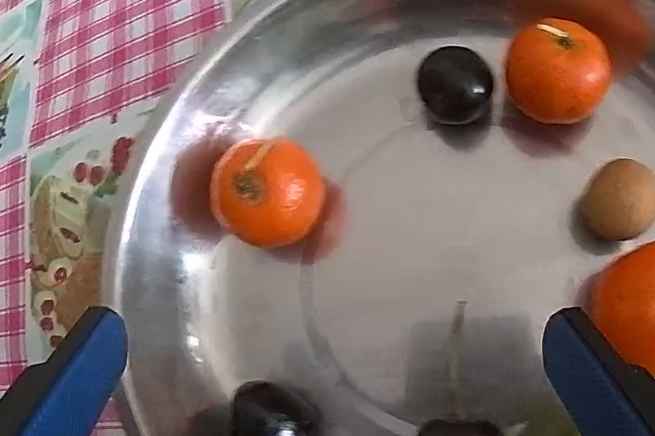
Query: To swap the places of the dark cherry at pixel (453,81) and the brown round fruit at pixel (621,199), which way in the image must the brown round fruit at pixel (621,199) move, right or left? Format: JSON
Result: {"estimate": "left"}
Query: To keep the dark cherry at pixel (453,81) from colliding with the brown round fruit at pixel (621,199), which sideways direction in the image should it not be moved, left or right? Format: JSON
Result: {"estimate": "right"}
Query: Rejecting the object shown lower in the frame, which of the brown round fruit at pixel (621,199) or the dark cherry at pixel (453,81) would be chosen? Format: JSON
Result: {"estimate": "the dark cherry"}
